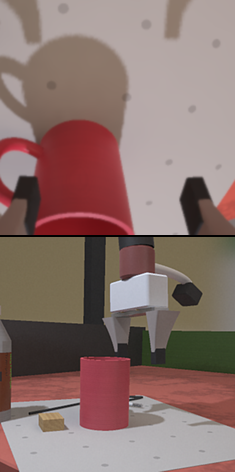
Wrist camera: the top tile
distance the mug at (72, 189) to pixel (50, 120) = 8 centimetres
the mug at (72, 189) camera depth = 14 centimetres
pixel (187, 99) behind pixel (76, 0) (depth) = 5 centimetres
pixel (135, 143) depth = 23 centimetres
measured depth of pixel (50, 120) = 20 centimetres
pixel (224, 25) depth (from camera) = 18 centimetres
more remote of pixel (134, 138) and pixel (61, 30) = Pixel (134, 138)
